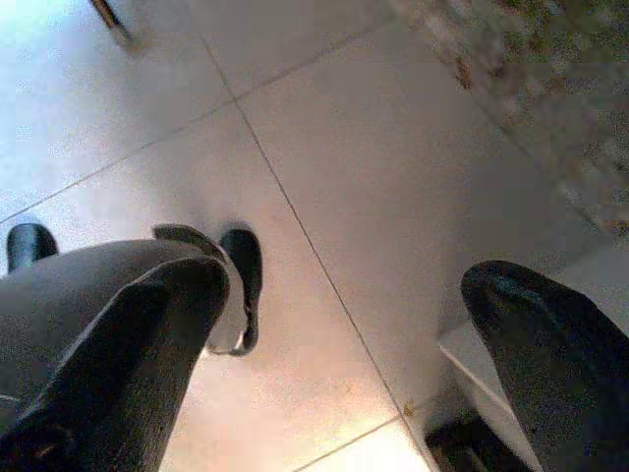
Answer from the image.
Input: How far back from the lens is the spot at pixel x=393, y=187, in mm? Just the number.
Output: 628
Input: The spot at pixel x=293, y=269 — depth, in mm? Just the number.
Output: 628
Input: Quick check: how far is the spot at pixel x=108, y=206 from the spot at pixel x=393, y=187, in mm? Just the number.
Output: 448
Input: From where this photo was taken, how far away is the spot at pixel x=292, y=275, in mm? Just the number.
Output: 629
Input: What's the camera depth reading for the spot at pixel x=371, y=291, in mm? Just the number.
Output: 633
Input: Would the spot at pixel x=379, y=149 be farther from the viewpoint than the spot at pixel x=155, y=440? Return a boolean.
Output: true
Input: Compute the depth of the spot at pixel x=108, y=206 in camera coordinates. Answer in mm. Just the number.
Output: 618
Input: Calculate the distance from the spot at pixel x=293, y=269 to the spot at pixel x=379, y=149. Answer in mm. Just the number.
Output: 233
